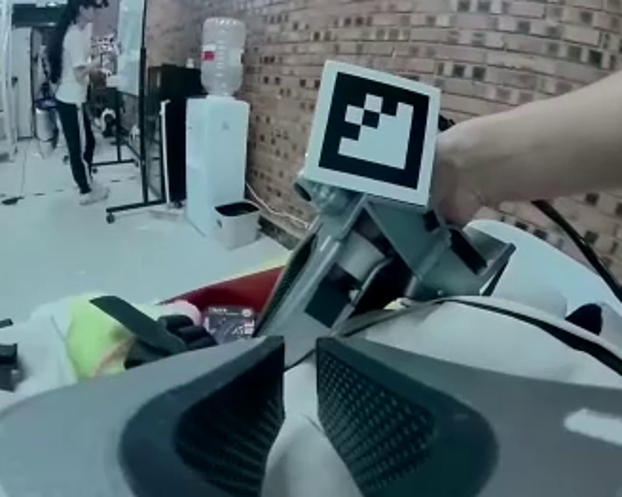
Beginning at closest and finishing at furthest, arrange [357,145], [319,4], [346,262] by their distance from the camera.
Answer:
1. [357,145]
2. [346,262]
3. [319,4]

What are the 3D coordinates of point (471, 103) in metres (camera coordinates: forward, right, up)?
(0.849, 0.570, 0.486)

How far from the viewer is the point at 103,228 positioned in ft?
5.371

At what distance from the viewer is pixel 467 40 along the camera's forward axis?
767 millimetres

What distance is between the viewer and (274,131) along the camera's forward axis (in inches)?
61.72

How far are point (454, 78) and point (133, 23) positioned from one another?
200.0cm

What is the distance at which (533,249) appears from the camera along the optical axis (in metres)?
0.798

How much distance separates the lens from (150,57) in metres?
2.600

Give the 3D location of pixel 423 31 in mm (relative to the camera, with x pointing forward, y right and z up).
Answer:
(847, 440, 794)

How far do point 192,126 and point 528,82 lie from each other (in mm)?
1623

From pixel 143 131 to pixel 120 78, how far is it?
0.858 metres

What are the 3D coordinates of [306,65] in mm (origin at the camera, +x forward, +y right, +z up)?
(1256, -16, 918)

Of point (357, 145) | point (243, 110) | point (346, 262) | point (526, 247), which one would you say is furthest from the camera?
point (243, 110)

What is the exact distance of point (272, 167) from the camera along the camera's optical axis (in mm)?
1671

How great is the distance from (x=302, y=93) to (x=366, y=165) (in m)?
1.417

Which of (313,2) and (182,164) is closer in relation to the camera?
(313,2)

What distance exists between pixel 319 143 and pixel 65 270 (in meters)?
1.770

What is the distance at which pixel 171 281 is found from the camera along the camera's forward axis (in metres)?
1.410

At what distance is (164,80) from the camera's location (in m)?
1.560

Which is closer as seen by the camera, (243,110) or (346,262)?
(346,262)

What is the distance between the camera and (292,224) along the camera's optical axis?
5.560ft

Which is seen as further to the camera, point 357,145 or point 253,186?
point 253,186

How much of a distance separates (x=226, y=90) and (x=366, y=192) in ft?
5.340
